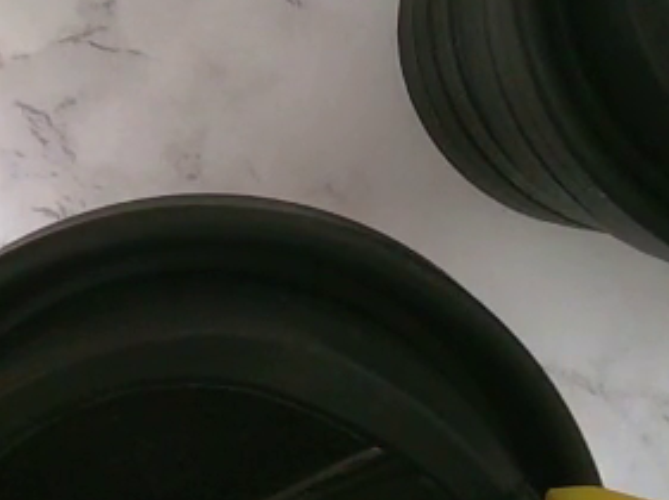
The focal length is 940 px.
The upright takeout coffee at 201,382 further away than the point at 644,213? no
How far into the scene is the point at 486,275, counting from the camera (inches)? approximately 8.7 in
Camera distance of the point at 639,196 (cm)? approximately 12.3 cm
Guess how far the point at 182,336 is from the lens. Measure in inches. approximately 3.1 in
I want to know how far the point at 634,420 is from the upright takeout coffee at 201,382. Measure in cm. approximately 17.1 cm
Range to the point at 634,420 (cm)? approximately 22.9 cm
